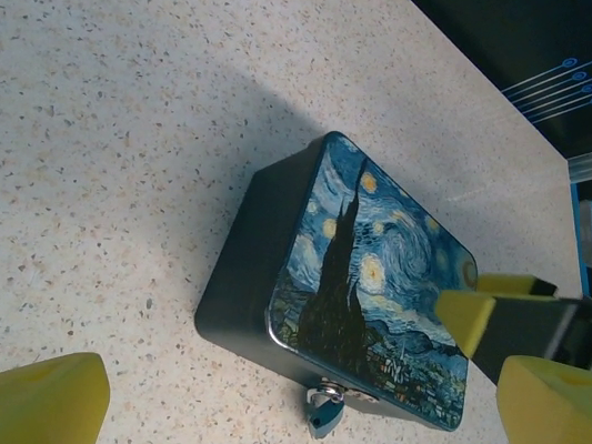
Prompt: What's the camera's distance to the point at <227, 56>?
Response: Around 30.6 cm

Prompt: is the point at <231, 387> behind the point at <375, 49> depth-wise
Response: Nope

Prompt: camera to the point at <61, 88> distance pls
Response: Around 22.8 cm

